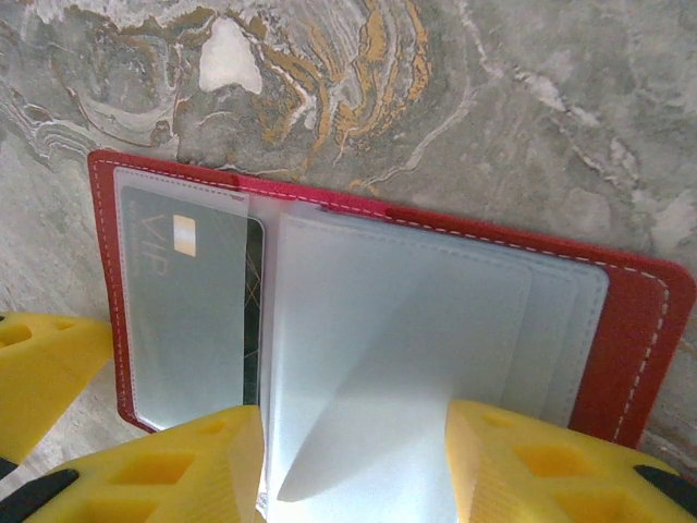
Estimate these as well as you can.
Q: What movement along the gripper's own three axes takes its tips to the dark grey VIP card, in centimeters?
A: left by 4.7 / up by 1.9 / forward by 4.7
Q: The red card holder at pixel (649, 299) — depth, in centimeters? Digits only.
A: 7.6
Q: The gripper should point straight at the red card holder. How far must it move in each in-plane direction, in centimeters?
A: right by 5.3 / up by 3.3
